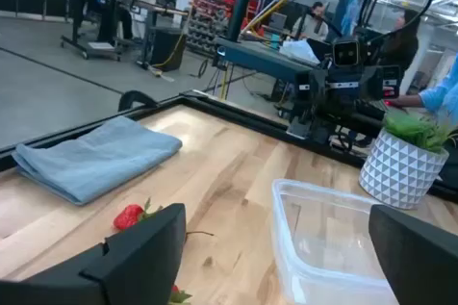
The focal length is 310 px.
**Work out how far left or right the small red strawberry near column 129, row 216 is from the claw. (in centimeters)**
13.7 cm to the left

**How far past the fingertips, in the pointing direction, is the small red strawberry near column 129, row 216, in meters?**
0.186 m

